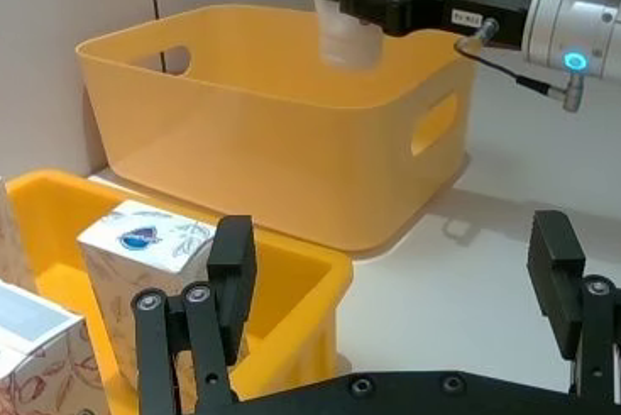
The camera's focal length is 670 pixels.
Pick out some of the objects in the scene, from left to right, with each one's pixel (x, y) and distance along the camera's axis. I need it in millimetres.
patterned cardboard box: [136, 248]; 295 mm
light orange plastic basket: [229, 109]; 459 mm

